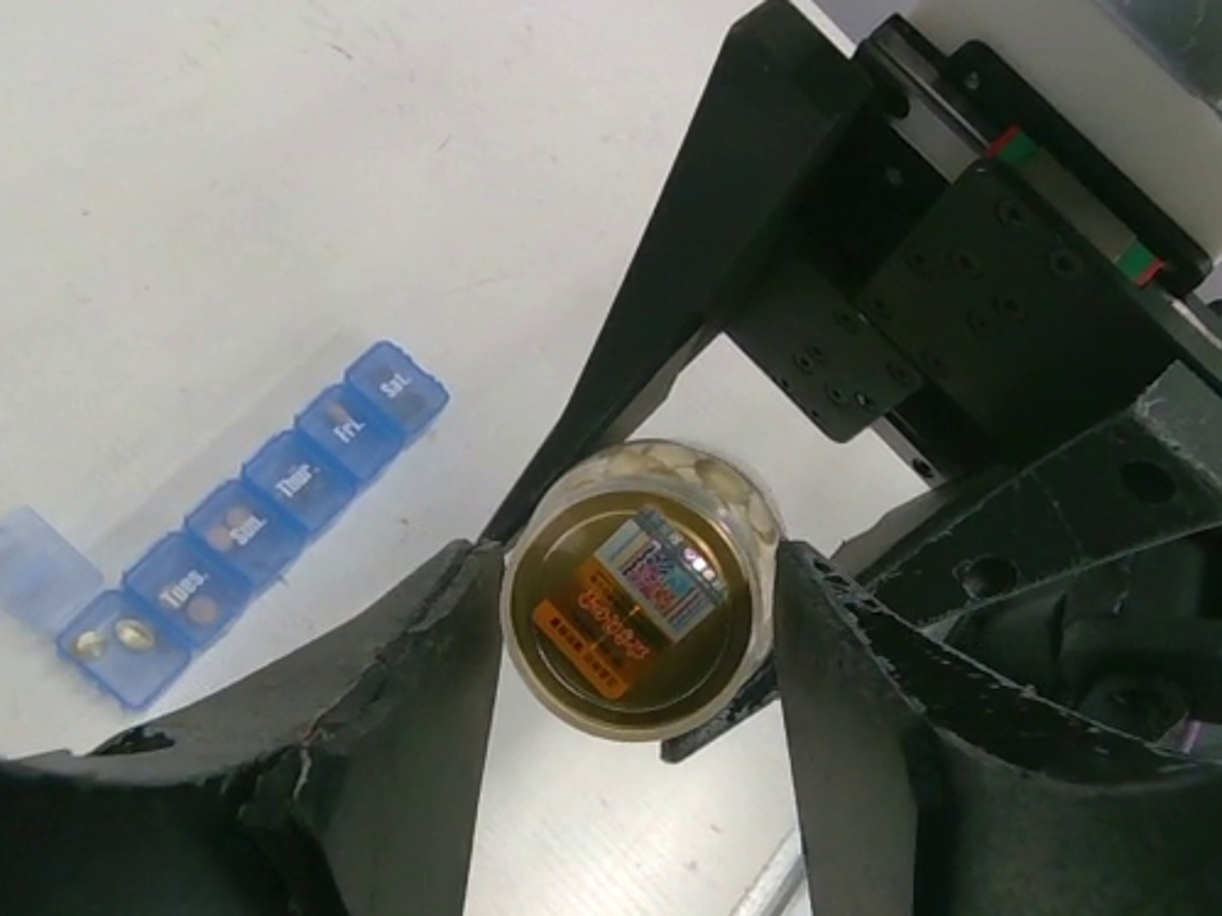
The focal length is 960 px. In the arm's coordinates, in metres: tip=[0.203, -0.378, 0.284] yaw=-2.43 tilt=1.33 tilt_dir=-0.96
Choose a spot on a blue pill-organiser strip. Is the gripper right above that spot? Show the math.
Blue pill-organiser strip: at (135, 635)
Spot straight below the gripper: (636, 559)
Gap right in the image ≈ -0.093 m
Gap up in the image ≈ 0.031 m, after correcting for the viewing angle (in raw pixels, the point is below the landing spot)
Image right, in the arm's axes = (cos(yaw), sin(yaw)) = (cos(-2.43), sin(-2.43)) = (-0.757, -0.653)
Image up, in the arm's axes = (-sin(yaw), cos(yaw)) = (0.653, -0.757)
Move = gap right × image right + gap up × image up = -0.093 × (-0.757, -0.653) + 0.031 × (0.653, -0.757) = (0.091, 0.037) m
Target = tip + move = (0.203, -0.378) + (0.091, 0.037) = (0.294, -0.341) m
Length of the move = √(0.091² + 0.037²) = 0.098 m
Lined up (within 0.02 m)? 0.098 ≥ 0.02, so no
